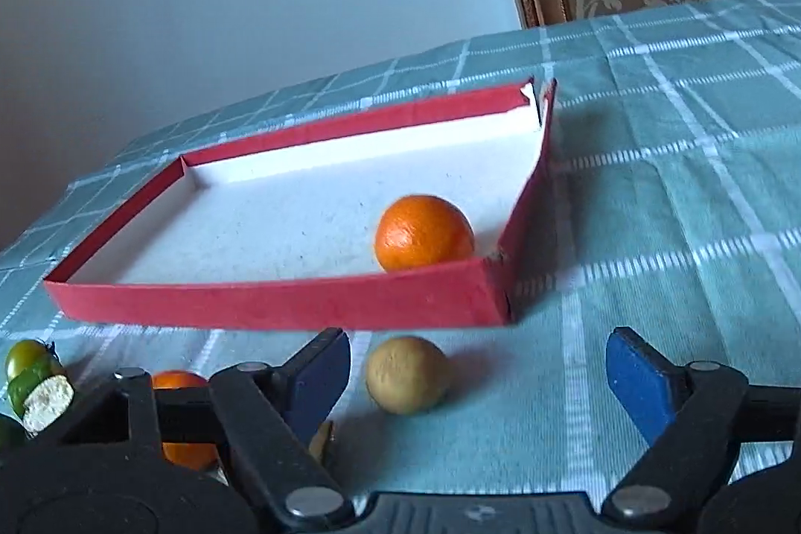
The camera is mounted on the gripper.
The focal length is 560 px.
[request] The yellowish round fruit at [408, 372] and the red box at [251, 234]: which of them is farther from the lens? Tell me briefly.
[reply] It would be the red box.
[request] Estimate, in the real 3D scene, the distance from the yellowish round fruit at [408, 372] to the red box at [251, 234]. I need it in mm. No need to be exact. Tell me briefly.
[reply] Straight line: 207 mm.
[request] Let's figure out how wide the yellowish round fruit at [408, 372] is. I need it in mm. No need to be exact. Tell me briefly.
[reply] That'd be about 29 mm.
